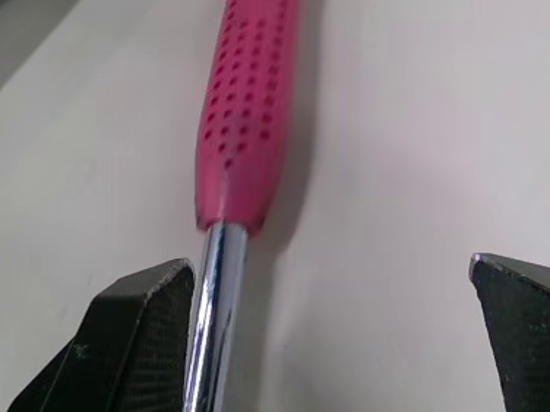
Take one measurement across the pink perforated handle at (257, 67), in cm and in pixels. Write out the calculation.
Actual span ~ 2.0 cm
Edges: (214, 61), (293, 72)
Span in the image = sqrt((293 - 214)**2 + (72 - 61)**2) = 80 px
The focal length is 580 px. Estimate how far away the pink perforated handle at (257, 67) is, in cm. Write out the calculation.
Distance = focal length * actual span / span in the image = 580 * 2.0 / 80 = 14.5 cm
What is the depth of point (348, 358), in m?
0.125
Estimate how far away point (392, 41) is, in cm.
15.8
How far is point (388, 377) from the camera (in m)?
0.122
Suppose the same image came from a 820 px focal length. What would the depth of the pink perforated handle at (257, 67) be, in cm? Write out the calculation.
Distance = focal length * actual span / span in the image = 820 * 2.0 / 80 = 20.5 cm
